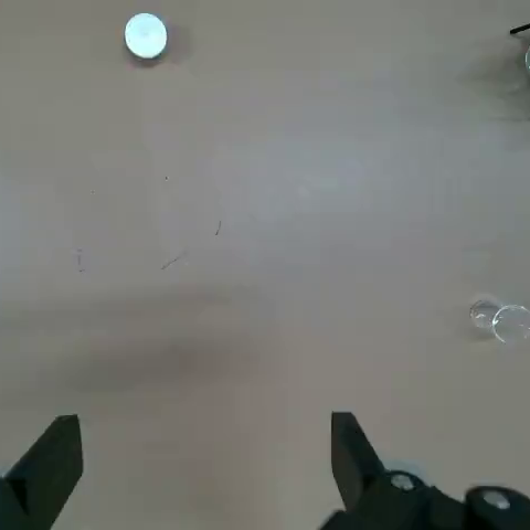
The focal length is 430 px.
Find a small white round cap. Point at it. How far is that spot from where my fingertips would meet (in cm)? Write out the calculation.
Where the fingertips would meet: at (209, 416), depth: about 15.6 cm
Small white round cap: at (145, 32), depth: about 53.0 cm
Ahead = object depth - fingertip depth = 53.0 - 15.6 = 37.4 cm
Right of the fingertips: about -10.1 cm
Down from the fingertips: about -34.7 cm
Total distance = sqrt(ahead^2 + right^2 + down^2) = sqrt(37.4^2 + (-10.1)^2 + (-34.7)^2) = 52.0 cm
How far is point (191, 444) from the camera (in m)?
0.617
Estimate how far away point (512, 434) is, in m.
0.606
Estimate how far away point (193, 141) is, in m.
0.576
